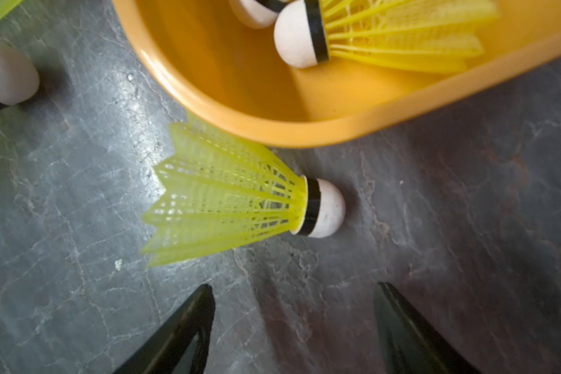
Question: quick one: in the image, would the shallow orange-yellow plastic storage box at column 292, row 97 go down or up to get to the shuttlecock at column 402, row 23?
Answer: up

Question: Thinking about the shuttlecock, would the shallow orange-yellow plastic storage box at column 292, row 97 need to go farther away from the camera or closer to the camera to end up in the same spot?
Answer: closer

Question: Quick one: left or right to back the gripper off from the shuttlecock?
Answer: left

